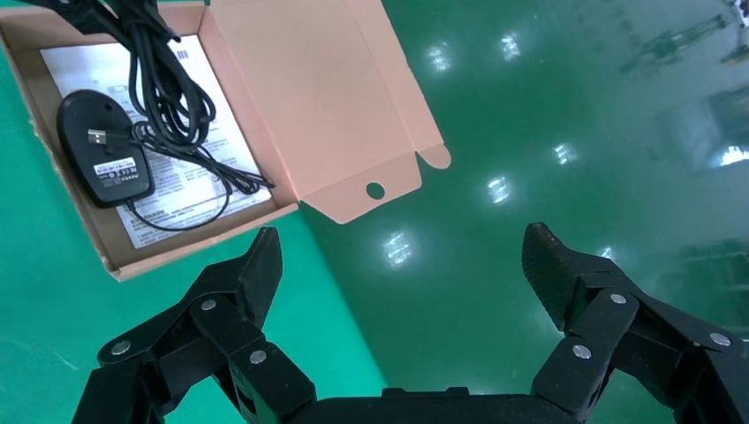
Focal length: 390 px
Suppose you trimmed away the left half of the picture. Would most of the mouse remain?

No

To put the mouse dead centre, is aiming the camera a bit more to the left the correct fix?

Yes

